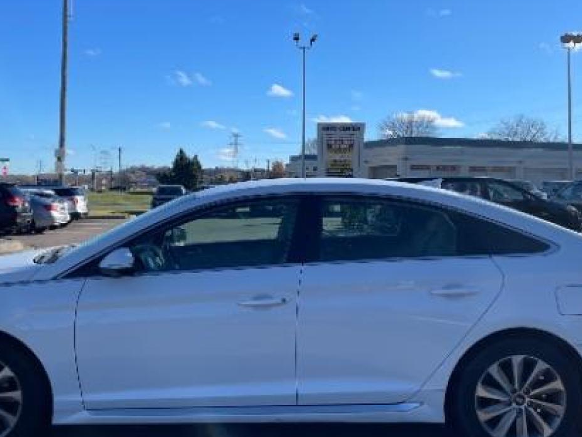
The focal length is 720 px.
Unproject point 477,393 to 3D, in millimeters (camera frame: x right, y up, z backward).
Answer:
(1063, -1001, -4189)

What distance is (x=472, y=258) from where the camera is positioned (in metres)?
4.23

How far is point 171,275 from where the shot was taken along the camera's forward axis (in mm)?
4090

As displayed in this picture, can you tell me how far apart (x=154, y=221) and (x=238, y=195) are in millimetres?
536

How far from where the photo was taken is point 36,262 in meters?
4.41

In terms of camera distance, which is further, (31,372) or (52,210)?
(52,210)

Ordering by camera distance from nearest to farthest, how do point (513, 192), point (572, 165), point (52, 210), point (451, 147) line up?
point (513, 192) → point (52, 210) → point (572, 165) → point (451, 147)

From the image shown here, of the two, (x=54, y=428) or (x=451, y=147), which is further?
(x=451, y=147)

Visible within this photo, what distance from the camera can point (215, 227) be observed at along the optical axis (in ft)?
14.4

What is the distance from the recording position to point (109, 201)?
55.7 meters

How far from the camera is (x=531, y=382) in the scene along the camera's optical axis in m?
4.21

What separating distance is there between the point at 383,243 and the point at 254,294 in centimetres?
84

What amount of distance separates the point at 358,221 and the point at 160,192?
3042 centimetres

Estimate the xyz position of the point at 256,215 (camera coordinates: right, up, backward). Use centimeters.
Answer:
(-21, 2, -442)

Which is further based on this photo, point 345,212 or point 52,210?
point 52,210

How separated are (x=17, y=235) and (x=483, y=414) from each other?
19135mm

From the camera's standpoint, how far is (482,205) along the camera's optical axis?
4.42m

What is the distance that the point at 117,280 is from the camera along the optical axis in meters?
4.06

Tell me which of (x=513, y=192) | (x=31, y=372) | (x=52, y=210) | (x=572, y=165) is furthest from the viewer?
(x=572, y=165)

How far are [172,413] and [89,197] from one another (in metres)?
63.0

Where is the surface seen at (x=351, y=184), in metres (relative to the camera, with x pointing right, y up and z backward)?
(0.37, 0.21, -4.50)

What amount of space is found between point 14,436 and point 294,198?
212 centimetres

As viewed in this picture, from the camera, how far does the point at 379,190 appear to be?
444 cm
